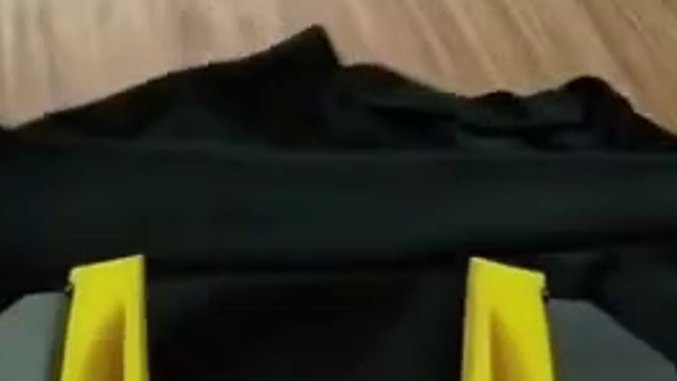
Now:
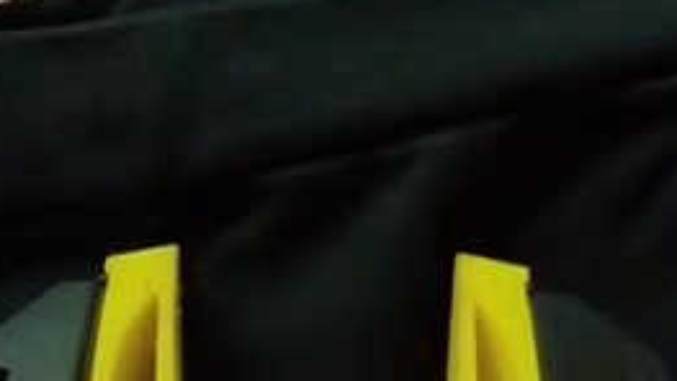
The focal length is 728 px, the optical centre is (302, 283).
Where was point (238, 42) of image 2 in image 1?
[260, 194]
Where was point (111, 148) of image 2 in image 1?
[174, 254]
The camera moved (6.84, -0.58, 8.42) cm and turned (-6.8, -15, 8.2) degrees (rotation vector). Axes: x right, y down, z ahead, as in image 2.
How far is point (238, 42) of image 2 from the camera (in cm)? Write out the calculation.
In image 1: (260, 194)
Lens distortion: too large to triangulate
Estimated depth ≈ 19.5 cm
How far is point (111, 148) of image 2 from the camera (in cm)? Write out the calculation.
In image 1: (174, 254)
Lens distortion: small
With the camera's turn undone = (174, 254) rotated by (6.8, 15, -8.2) degrees = (356, 172)
Shift in x = 356 - 111 = 245 px
Pixels from centre = 356 - 302 = 54 px
Depth = (focal length * move right - pixels from centre * move ahead) / shift = (728 * 6.84 - 54 * 8.42) / 245 = (4979.52 - 454.68) / 245 = 4524.84 / 245 = 18.5 cm
